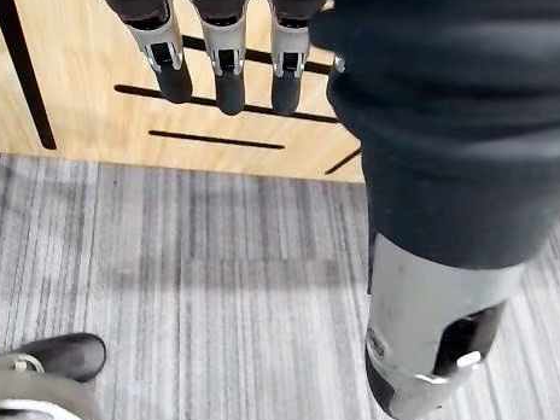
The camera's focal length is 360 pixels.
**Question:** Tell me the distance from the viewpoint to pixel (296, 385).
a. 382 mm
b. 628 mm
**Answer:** b. 628 mm

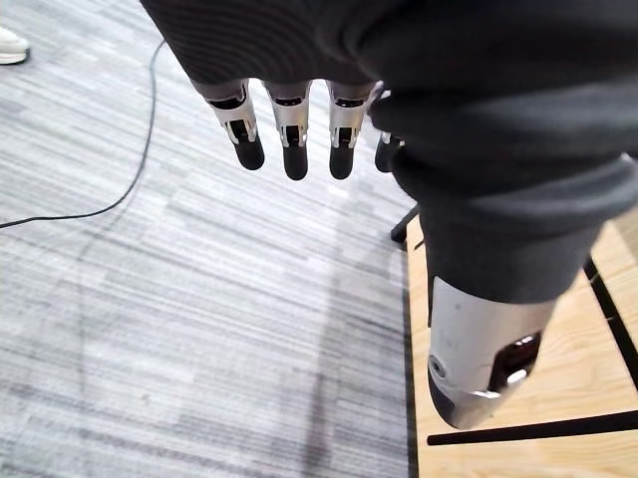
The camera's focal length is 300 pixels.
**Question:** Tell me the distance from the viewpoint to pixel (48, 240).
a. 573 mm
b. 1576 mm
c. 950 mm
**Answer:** a. 573 mm

